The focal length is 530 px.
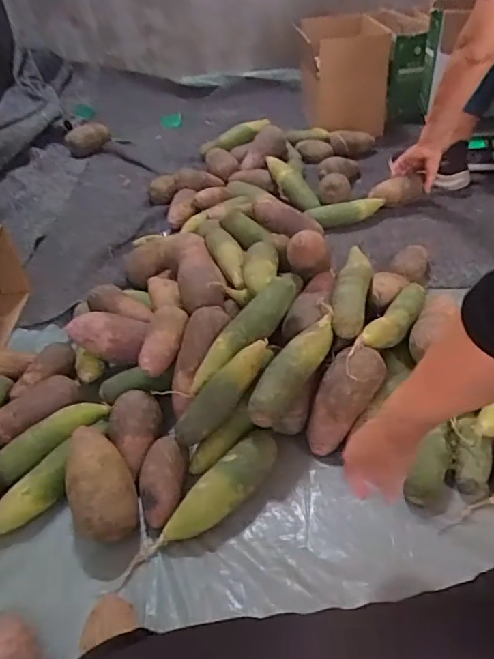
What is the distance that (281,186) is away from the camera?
53.05 inches

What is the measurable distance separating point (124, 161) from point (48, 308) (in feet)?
2.581

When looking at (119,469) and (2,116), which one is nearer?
(119,469)

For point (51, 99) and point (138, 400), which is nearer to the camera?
point (138, 400)

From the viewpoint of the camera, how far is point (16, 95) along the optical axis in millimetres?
1862

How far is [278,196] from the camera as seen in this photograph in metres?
1.354

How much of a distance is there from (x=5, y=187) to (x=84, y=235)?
44.6 cm

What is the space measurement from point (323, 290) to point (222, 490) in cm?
38.2

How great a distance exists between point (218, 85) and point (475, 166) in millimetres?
1222

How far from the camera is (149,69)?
2.278 meters

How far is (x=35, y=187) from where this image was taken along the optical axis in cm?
153.9

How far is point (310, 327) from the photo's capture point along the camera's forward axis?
2.670 ft

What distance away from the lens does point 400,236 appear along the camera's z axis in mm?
1185

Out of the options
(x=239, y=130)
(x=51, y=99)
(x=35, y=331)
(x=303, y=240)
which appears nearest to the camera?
(x=303, y=240)

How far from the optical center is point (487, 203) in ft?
4.280

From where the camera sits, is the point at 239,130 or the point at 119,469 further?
the point at 239,130

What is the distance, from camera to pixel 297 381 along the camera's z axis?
74.4 cm

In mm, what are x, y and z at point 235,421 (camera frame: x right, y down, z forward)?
(-17, 132, 752)

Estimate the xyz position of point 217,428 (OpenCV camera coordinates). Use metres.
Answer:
(-0.042, 0.139, 0.744)

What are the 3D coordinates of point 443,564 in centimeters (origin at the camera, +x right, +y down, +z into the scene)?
(23.8, 28.6, 64.0)

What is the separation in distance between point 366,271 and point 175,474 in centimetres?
44.4

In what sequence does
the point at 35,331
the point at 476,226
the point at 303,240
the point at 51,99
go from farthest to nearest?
the point at 51,99, the point at 476,226, the point at 35,331, the point at 303,240

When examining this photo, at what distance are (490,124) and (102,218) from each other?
1.084 meters
